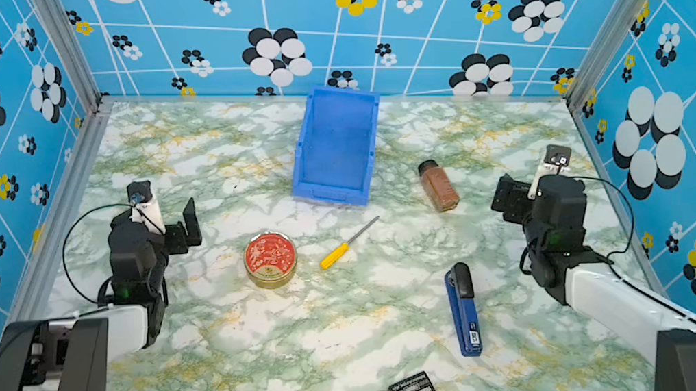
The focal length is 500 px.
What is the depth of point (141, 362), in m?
0.843
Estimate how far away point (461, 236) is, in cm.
100.0
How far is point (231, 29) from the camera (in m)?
1.101
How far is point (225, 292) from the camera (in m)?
0.924
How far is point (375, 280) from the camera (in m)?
0.931
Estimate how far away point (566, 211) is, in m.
0.674
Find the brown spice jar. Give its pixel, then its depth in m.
(436, 181), 1.029 m
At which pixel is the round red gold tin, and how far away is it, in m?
(270, 258), 0.920 m
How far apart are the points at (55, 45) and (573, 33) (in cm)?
113.6
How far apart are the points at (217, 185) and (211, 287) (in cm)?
22.8
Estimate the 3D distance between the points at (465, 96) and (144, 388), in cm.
95.7
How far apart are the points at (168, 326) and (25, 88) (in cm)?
54.7
